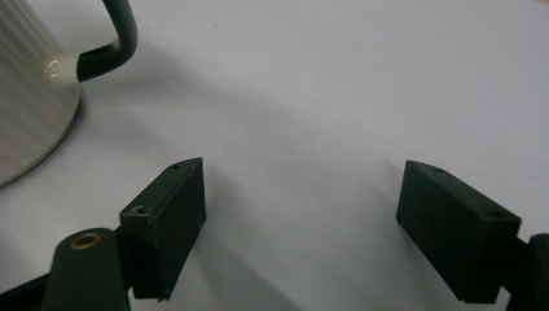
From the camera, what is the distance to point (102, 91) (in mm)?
132

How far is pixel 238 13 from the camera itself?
162mm

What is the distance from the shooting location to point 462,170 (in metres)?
0.11

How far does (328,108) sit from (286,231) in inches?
2.33

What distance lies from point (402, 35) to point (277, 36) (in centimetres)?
6.8

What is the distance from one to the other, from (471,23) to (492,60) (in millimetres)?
30

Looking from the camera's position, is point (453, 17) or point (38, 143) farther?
point (453, 17)

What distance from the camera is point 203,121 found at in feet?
0.41

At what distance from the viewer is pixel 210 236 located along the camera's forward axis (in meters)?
0.10

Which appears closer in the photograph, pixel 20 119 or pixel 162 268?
pixel 162 268

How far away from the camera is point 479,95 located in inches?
5.20

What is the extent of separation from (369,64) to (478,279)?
4.28 inches

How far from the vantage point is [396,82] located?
136 millimetres

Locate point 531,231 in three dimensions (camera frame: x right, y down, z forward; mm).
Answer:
(87, 26, 95)

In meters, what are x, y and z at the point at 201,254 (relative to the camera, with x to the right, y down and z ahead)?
(-0.025, 0.034, 0.096)

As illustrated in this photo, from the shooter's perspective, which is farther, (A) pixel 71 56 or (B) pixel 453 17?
(B) pixel 453 17

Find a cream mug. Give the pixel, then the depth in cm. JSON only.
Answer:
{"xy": [33, 83], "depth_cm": 9.7}

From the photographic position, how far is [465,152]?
0.12 meters
